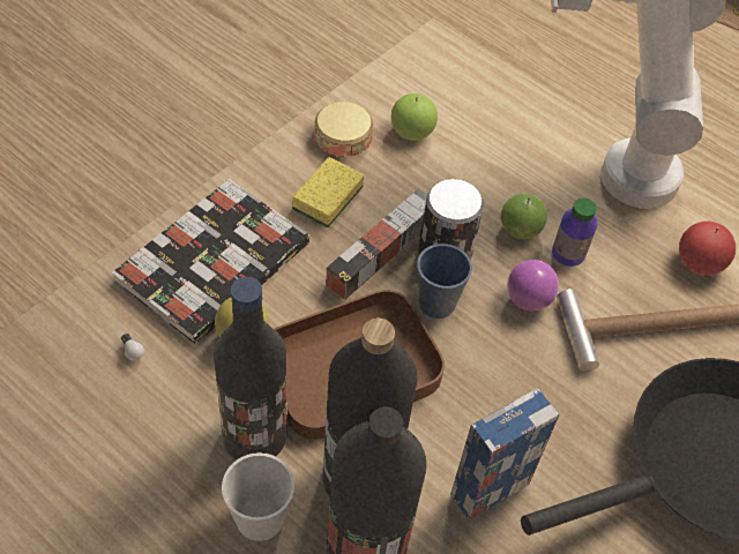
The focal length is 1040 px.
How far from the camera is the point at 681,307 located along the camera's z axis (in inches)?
54.88

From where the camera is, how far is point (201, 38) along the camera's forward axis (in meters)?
2.549

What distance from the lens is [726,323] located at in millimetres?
1371

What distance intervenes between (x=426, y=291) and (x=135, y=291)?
37.2cm

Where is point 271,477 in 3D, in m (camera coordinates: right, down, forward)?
(-0.108, 0.222, 1.160)

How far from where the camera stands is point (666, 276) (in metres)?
1.423

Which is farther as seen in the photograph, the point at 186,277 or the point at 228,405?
the point at 186,277

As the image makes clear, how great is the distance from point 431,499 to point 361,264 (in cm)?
31.8

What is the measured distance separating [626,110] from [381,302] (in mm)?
1351

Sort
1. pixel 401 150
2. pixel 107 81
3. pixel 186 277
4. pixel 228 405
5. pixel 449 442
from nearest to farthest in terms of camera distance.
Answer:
1. pixel 228 405
2. pixel 449 442
3. pixel 186 277
4. pixel 401 150
5. pixel 107 81

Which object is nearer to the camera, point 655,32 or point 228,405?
point 228,405

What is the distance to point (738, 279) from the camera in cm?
142.8

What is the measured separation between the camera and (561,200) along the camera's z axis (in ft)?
4.897

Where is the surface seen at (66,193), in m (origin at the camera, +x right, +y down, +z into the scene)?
(-0.649, -0.179, 2.238)

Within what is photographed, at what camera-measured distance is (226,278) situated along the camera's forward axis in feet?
4.436

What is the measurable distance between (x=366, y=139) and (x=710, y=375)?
572 millimetres

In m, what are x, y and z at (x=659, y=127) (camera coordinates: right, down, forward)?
(0.382, -0.196, 1.373)

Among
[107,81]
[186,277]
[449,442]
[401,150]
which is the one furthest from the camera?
[107,81]

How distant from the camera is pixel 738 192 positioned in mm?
2361

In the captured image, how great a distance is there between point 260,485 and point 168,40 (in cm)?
162.4

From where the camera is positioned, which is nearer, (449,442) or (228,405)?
(228,405)

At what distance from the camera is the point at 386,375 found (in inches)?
39.01

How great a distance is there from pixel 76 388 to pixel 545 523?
22.72 inches
